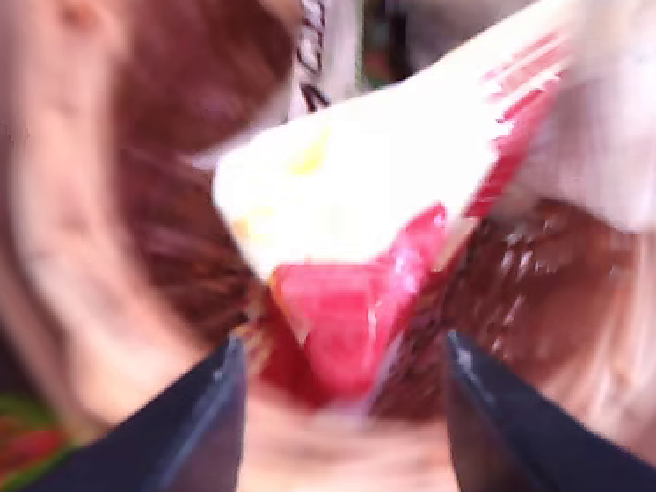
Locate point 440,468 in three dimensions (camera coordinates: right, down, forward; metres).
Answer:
(0.024, 0.047, 0.175)

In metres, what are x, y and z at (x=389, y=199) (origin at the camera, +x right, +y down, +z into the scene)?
(0.013, -0.010, 0.163)

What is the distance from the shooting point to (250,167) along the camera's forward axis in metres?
0.154

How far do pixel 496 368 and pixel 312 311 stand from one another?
0.199 ft

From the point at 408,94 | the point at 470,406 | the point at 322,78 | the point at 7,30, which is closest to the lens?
the point at 470,406

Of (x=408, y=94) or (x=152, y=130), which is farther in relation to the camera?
(x=152, y=130)

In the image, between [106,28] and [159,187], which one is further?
[159,187]

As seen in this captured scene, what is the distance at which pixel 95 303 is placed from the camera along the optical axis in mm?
169

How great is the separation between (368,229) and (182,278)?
0.122 m

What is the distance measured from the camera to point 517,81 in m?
0.182

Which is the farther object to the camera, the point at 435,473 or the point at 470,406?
the point at 435,473

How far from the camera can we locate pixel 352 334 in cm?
17.4

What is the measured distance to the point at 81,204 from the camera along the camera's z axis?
17.2 centimetres

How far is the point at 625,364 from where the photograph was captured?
194 mm

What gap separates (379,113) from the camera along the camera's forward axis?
161 millimetres

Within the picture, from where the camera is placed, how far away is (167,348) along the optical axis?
6.62 inches

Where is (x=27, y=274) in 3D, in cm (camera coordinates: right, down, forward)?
(-10.5, 1.0, 27.9)

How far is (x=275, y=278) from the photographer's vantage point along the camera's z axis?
167 millimetres

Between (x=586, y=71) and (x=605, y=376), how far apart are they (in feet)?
0.251

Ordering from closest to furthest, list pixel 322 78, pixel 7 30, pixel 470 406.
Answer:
1. pixel 470 406
2. pixel 322 78
3. pixel 7 30

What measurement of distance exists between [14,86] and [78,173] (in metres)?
0.140

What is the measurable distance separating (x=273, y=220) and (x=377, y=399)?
0.065 meters
